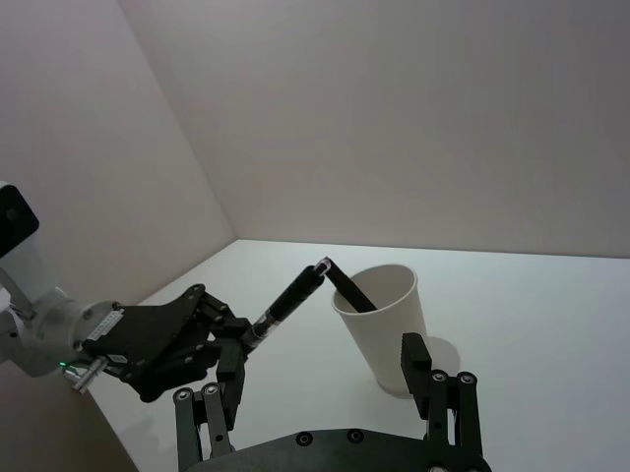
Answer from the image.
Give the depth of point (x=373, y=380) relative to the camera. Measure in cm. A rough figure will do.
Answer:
It's roughly 44 cm from the lens.
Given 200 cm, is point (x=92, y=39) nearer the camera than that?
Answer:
Yep
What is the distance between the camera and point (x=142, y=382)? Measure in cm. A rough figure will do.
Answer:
27 cm or so.
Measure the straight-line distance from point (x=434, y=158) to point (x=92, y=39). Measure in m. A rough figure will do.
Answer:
Estimated: 0.78 m.
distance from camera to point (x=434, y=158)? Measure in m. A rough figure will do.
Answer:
Around 0.56 m.
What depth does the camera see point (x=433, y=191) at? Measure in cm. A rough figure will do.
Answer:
Its depth is about 59 cm.
